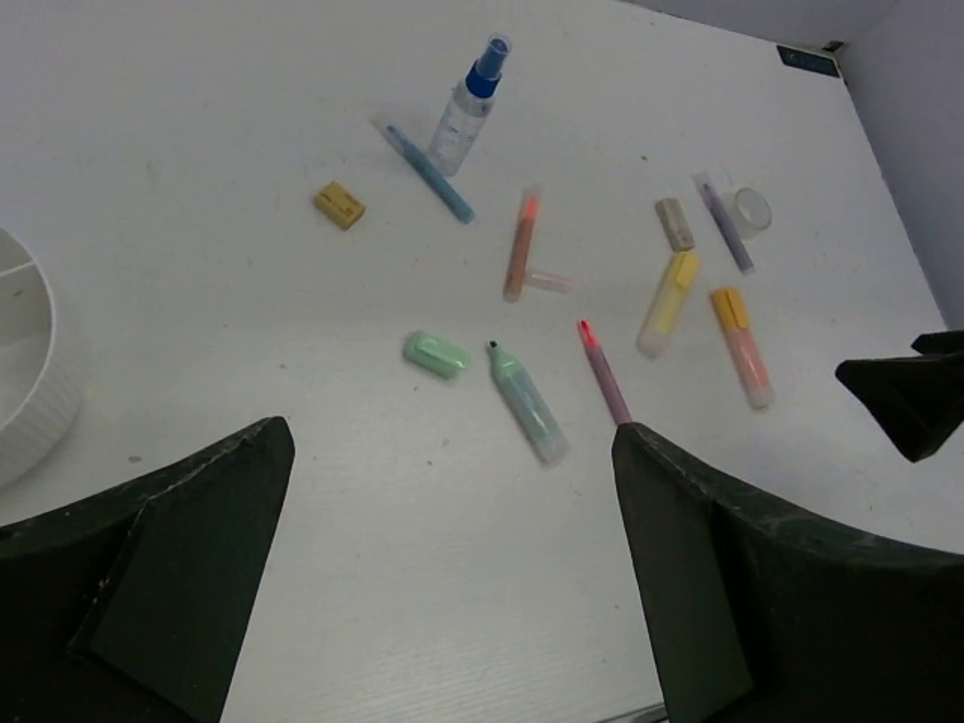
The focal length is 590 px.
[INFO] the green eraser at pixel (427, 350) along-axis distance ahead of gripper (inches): 7.9
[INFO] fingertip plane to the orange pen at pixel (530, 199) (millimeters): 369
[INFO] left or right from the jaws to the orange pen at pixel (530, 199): right
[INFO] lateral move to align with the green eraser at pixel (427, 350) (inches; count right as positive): -1.1
